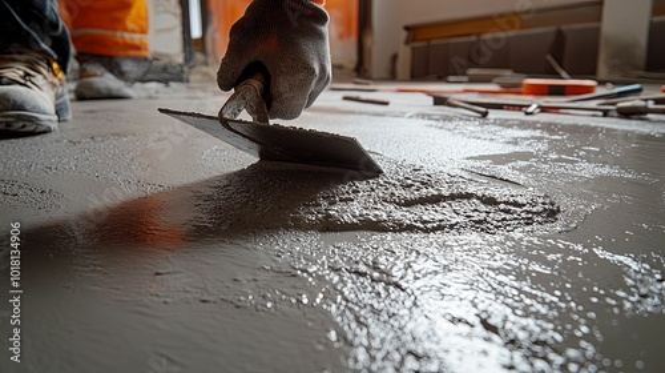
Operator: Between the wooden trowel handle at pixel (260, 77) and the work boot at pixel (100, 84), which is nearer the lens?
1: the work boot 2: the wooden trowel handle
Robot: 2: the wooden trowel handle
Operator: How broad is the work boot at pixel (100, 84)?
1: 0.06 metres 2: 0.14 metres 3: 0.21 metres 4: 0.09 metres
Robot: 4: 0.09 metres
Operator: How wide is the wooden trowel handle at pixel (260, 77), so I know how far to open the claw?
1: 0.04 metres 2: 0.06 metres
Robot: 1: 0.04 metres
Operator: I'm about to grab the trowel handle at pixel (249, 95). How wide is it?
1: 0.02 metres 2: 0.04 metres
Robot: 2: 0.04 metres
